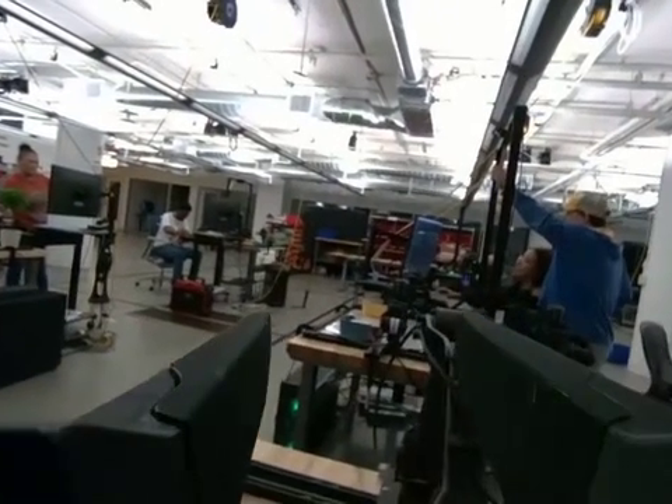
At what distance from the camera does the spot at <221, 275> appear in m? No need to be exact. 6.1m
Report the depth value at the spot at <590, 174>. In m, please. No need to be exact. 5.7m
What's the distance from my viewpoint to the spot at <207, 128> in m? No need to be exact. 6.0m
For the log: distance between the spot at <128, 387> and the spot at <354, 122> in m? No need to be exact. 4.0m
Is the spot at <492, 363> or the spot at <354, 122> the nearer one? the spot at <492, 363>
is the camera less than 1m away from the spot at <11, 354> no
